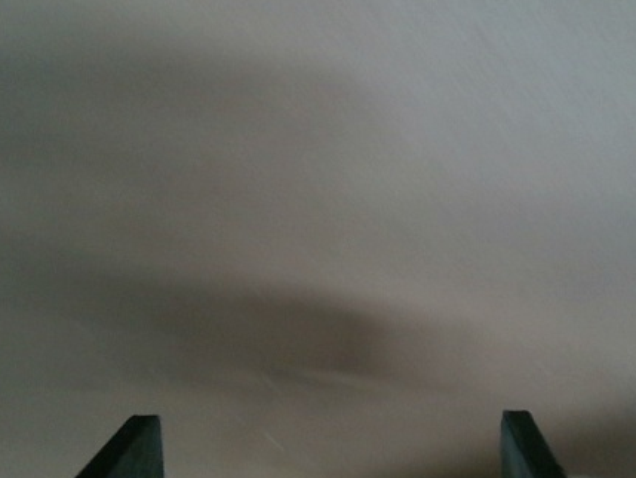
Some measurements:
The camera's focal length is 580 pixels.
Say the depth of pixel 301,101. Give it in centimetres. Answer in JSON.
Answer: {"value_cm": 17.5}
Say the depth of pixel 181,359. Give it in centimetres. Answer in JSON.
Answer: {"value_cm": 20.1}
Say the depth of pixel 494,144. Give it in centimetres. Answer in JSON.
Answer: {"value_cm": 18.1}
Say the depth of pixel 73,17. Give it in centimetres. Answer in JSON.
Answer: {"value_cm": 16.6}
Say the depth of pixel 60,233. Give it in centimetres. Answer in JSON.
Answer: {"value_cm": 18.6}
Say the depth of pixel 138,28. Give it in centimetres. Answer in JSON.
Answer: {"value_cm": 16.7}
